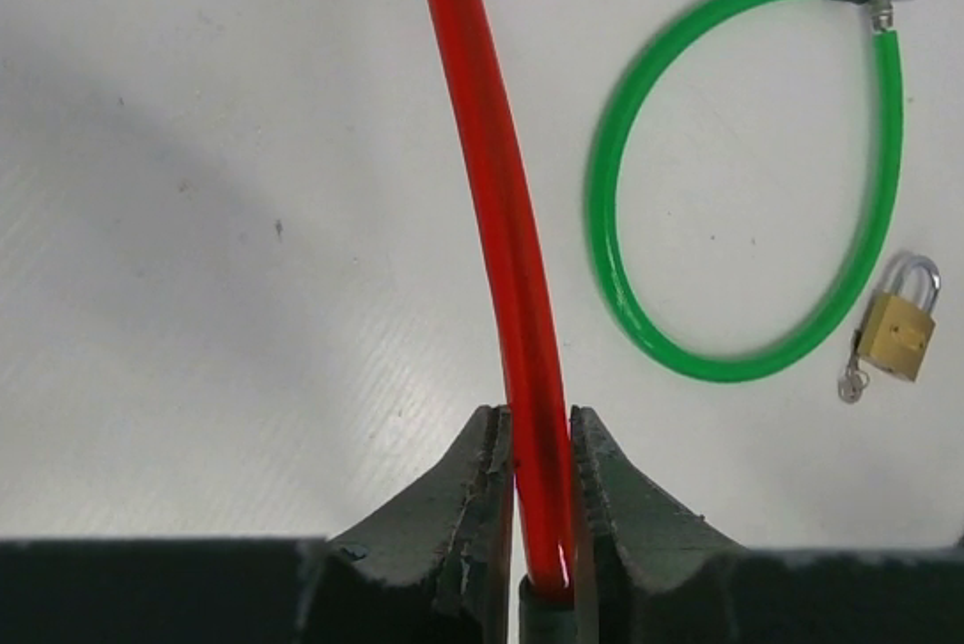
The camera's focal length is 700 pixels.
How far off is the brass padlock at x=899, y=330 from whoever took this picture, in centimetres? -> 40
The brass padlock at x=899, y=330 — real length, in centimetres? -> 8
